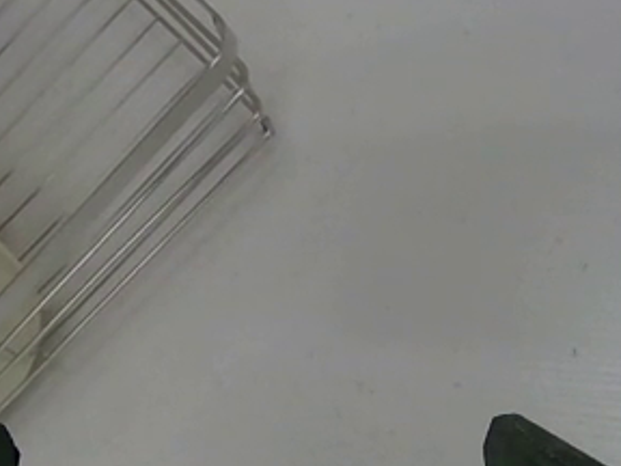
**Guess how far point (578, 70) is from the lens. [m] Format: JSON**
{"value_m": 0.470}

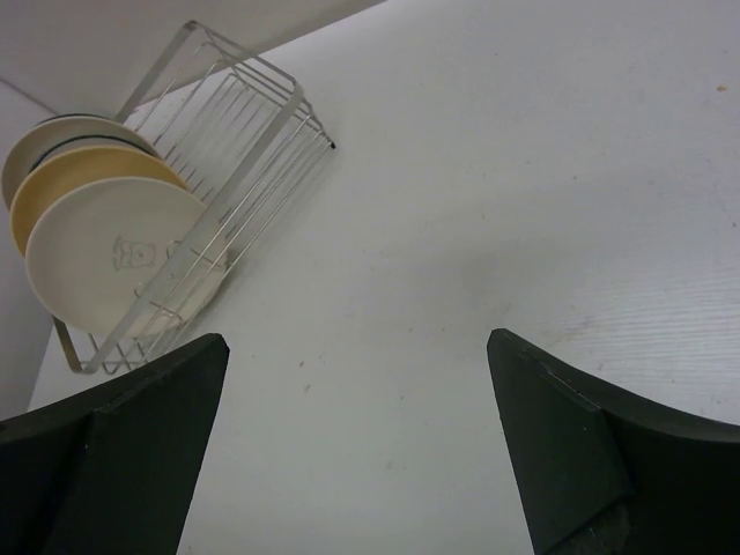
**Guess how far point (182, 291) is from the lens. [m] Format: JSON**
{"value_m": 0.547}

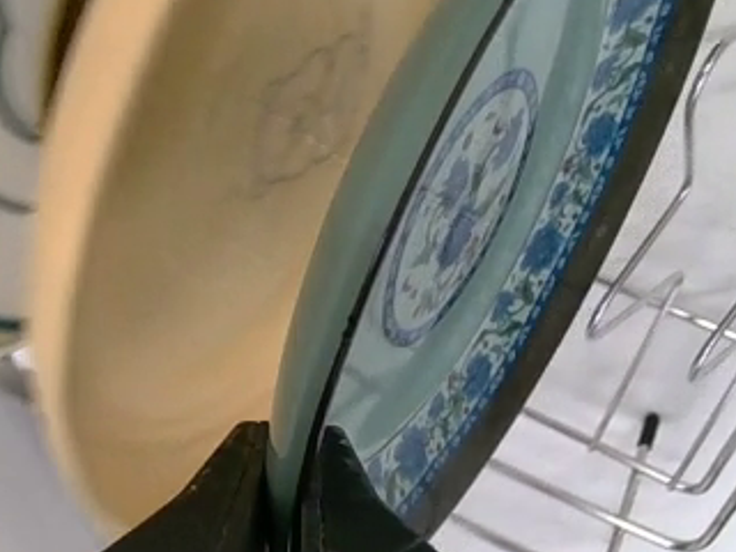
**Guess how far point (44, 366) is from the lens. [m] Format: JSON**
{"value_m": 0.136}

